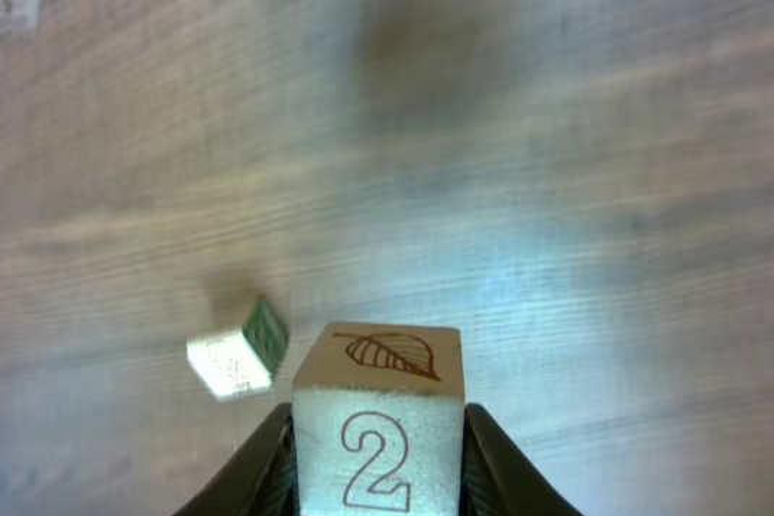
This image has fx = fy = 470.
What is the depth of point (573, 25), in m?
0.151
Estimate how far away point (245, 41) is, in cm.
16.5
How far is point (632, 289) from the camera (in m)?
0.198
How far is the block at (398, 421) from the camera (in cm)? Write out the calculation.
Physical size: about 2.8 cm
Endpoints: (294, 421), (462, 421)
Apparent size = 462 - 294 = 168 px
Distance from the camera = focal length * physical size / apparent size = 470 * 2.8 / 168 = 7.8 cm
